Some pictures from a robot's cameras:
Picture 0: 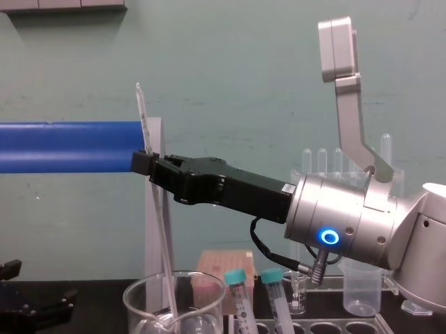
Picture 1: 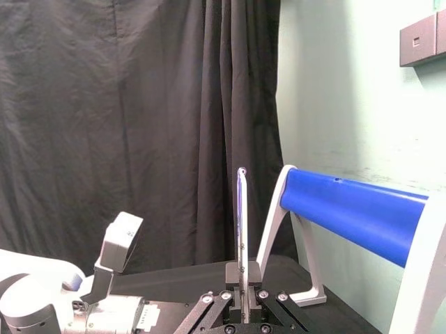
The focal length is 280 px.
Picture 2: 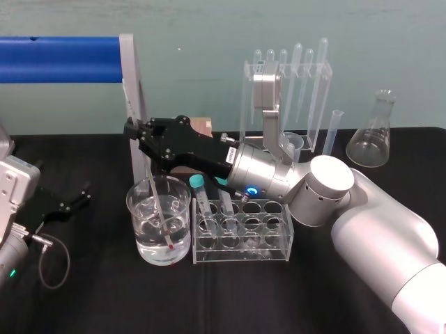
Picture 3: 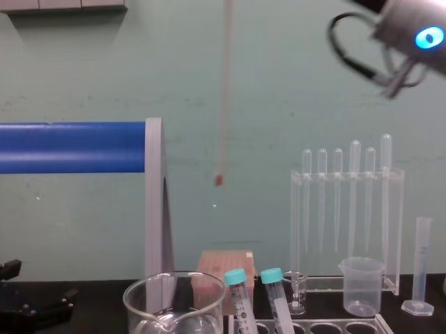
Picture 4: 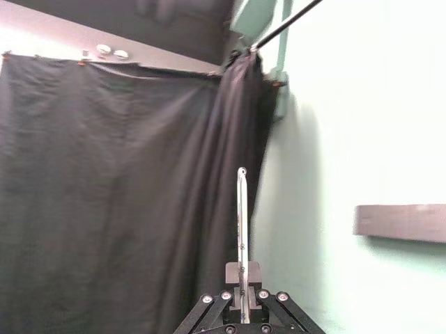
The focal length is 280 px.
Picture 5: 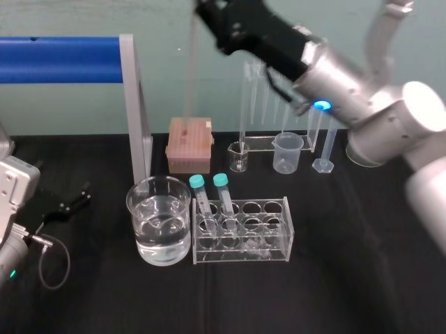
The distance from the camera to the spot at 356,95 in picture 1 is 33 inches.
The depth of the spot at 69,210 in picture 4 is 49 inches.
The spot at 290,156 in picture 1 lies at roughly 50 inches from the camera.
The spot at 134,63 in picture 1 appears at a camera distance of 46 inches.
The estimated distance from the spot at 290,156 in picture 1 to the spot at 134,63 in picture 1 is 32 inches.
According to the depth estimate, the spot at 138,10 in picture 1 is 45 inches from the camera.
